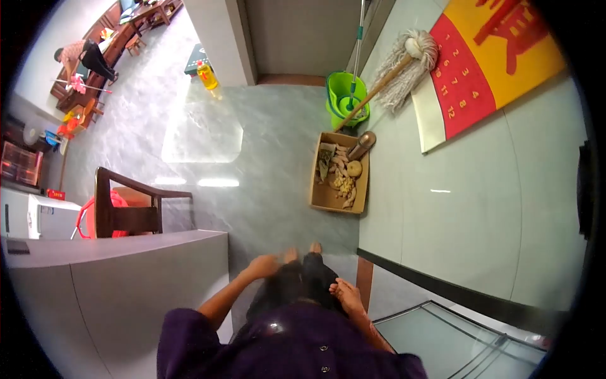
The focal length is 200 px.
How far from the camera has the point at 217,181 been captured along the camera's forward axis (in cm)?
132.2

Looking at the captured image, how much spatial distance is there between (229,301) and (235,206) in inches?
37.26

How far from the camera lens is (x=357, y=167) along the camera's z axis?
50.70 inches

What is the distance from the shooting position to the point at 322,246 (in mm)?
1275

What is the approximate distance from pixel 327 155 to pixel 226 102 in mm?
962

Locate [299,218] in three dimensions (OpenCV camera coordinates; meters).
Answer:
(0.030, 0.197, 1.294)

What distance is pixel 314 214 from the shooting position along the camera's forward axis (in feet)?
4.281

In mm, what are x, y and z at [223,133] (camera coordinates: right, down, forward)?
(-561, -435, 1410)

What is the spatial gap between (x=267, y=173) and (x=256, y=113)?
524 millimetres

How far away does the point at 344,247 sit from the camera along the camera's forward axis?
4.217ft

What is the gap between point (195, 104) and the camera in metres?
1.437

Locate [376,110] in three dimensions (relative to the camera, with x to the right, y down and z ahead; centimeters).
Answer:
(50.2, -48.9, 105.9)

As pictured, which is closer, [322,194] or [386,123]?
[386,123]

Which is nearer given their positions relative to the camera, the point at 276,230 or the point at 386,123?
the point at 386,123

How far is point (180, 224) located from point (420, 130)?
158.9 cm

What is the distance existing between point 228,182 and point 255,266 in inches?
36.67

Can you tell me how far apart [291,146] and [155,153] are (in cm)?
117.5

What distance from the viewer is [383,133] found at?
1.055m

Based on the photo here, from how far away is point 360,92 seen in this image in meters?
1.123

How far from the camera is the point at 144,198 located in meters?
0.827
